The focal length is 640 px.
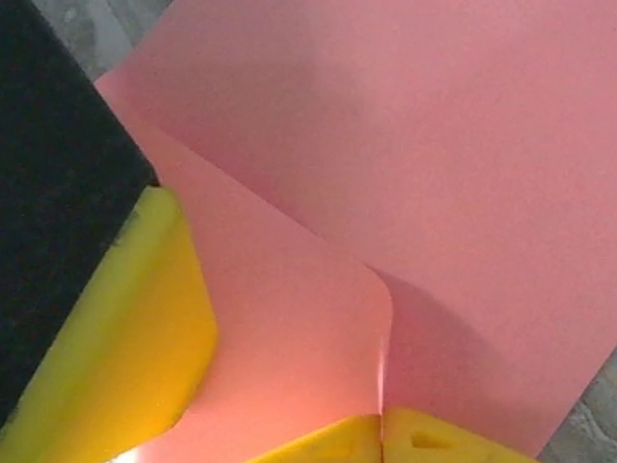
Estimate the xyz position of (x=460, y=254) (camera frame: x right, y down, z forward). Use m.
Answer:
(0.024, 0.004, 0.098)

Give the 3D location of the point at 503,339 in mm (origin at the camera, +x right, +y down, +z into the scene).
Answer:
(29, 16, 94)

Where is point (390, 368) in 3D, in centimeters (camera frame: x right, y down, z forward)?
(1.3, 2.1, 9.8)

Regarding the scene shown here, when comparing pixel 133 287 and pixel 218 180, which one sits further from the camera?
pixel 218 180

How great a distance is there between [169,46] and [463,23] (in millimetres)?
55

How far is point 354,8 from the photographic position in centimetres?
11.1

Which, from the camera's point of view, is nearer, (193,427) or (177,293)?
(177,293)

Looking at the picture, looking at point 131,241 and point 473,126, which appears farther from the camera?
point 473,126

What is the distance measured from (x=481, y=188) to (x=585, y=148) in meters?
0.017

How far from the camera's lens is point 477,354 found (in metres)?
0.095

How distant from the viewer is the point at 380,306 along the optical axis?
0.100 meters

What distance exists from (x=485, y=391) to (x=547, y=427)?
10mm

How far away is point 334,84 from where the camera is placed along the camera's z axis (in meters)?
0.110

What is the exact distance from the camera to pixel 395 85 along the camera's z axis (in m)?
0.107

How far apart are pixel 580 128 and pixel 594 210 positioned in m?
0.013

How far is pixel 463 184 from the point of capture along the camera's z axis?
0.100 m

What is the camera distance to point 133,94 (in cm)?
12.2

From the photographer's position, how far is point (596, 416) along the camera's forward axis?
0.090 meters

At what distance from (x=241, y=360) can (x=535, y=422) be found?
1.82 inches

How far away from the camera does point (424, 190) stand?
0.102 meters
